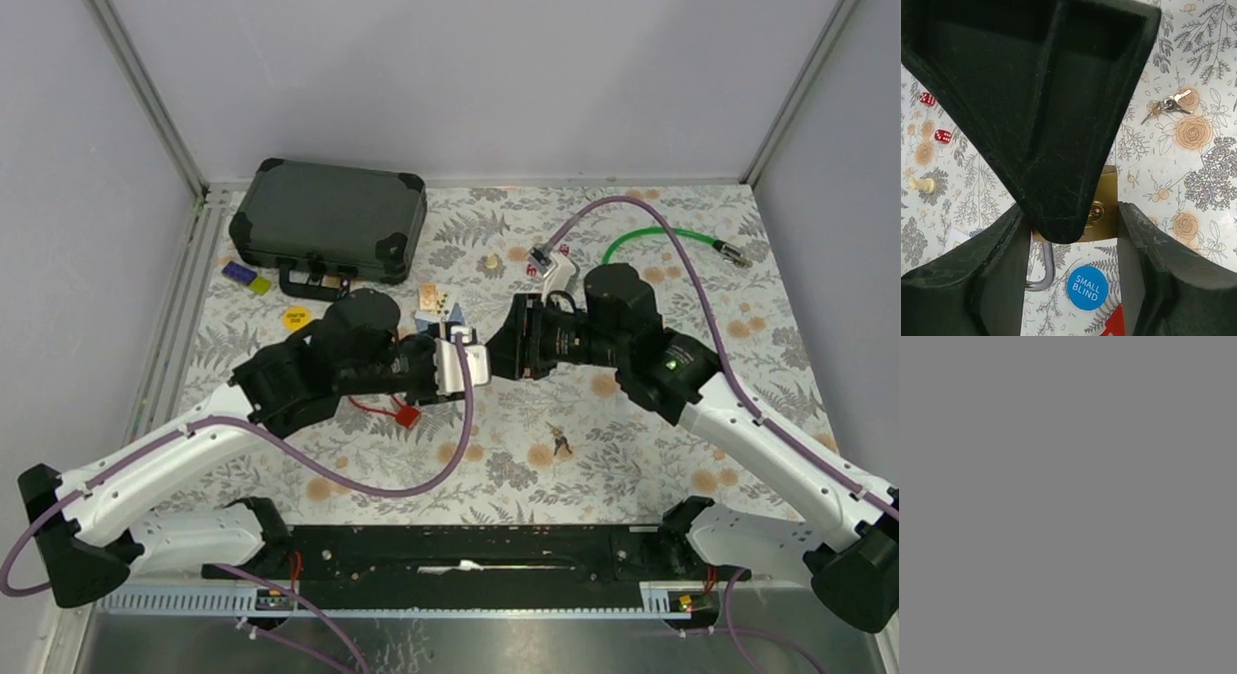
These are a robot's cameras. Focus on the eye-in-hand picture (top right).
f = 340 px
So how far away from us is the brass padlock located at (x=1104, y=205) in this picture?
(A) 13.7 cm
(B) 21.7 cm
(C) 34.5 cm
A
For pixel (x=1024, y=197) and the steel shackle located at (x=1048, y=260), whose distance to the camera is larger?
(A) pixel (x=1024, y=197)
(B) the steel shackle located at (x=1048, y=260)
B
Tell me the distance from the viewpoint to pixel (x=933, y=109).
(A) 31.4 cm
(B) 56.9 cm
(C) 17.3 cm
B
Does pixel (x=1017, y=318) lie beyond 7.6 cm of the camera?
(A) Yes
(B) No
A
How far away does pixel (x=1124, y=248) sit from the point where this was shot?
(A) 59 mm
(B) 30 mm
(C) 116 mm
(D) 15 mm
C
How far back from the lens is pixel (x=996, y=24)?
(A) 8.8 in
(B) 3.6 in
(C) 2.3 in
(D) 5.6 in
B
